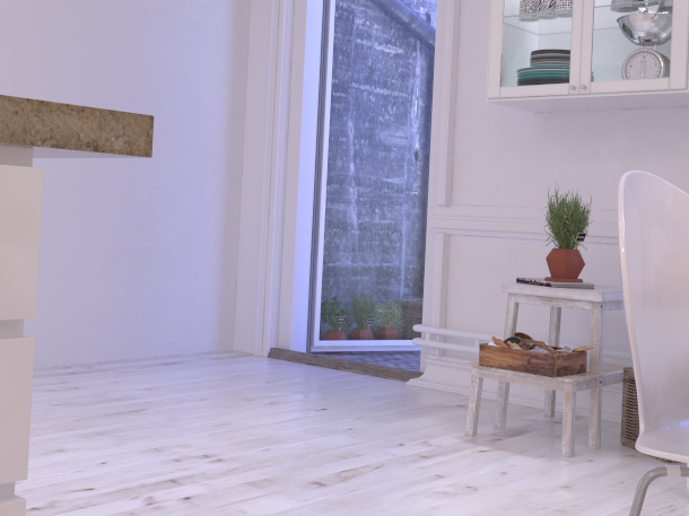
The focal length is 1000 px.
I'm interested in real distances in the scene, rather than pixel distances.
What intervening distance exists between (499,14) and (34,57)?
6.74 ft

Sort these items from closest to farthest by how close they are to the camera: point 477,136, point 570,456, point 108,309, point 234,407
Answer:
point 570,456 < point 234,407 < point 477,136 < point 108,309

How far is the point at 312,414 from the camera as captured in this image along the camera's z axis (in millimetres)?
3801

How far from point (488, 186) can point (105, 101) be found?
1.84 metres

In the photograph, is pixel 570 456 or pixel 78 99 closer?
pixel 570 456

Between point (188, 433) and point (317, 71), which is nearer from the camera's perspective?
point (188, 433)

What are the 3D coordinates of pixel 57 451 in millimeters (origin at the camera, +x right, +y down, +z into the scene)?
(-867, 581, 3049)

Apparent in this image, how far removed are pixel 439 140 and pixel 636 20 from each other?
1.22 m

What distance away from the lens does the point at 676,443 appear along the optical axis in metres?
1.54

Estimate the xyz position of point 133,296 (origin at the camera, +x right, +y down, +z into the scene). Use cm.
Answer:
(-103, 19, 492)

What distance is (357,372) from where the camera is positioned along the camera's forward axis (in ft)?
16.0

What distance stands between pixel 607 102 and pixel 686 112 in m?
0.31

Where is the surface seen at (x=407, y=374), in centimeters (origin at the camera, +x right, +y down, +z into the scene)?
(29, 54, 469)

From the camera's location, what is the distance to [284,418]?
3.71 metres

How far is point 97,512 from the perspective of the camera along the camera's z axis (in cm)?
247

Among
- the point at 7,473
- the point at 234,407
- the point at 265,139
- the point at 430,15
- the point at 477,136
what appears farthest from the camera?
the point at 430,15

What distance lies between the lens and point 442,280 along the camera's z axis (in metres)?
4.52

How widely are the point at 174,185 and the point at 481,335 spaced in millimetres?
1763

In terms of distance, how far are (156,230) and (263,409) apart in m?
1.48

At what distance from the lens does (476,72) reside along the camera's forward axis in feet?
14.6

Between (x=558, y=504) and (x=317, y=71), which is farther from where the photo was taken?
(x=317, y=71)

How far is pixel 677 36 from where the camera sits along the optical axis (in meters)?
3.46

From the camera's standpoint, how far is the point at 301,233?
5.26 metres
